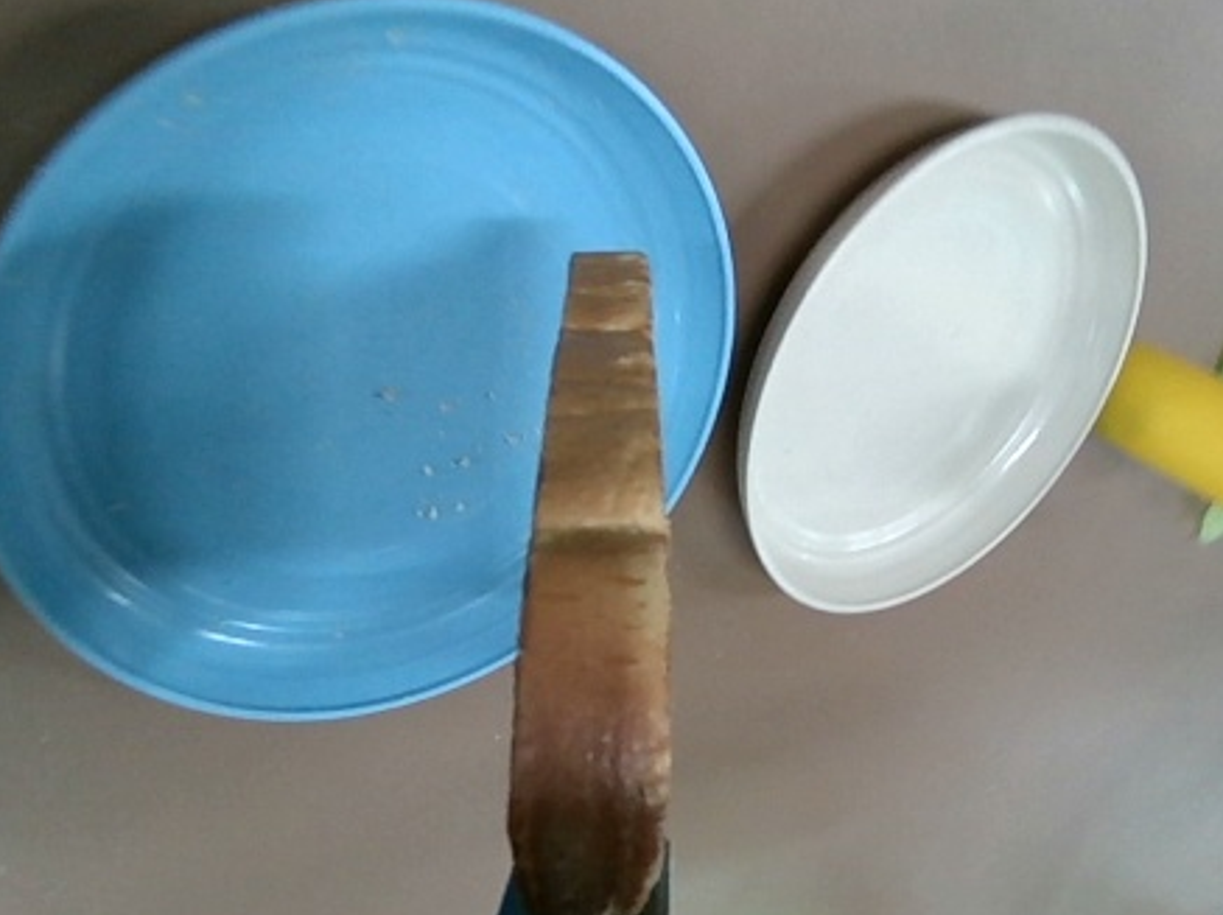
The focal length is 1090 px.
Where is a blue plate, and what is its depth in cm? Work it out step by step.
Pixel: (267, 309)
Edges: (53, 630), (622, 71)
Size in the image = √((622 − 53)² + (630 − 71)²) = 798 px
Real size ≈ 19.2 cm
Distance from the camera = focal length × real size / size in the image = 1090 × 19.2 / 798 = 26.2 cm
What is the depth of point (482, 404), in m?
0.32
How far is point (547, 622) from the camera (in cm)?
12.5
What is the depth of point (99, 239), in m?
0.23
